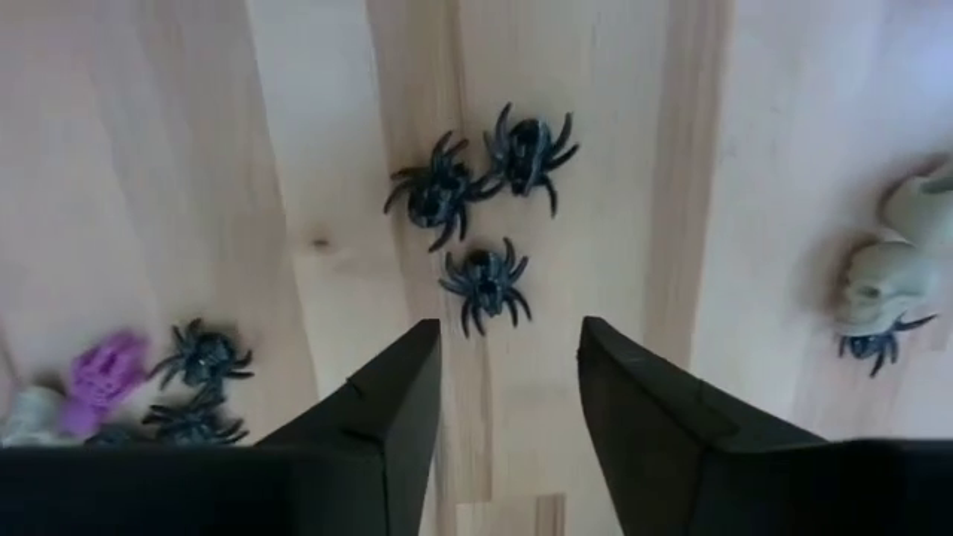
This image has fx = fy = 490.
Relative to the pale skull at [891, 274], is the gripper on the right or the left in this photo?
left
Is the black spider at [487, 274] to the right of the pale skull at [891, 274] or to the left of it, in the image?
left
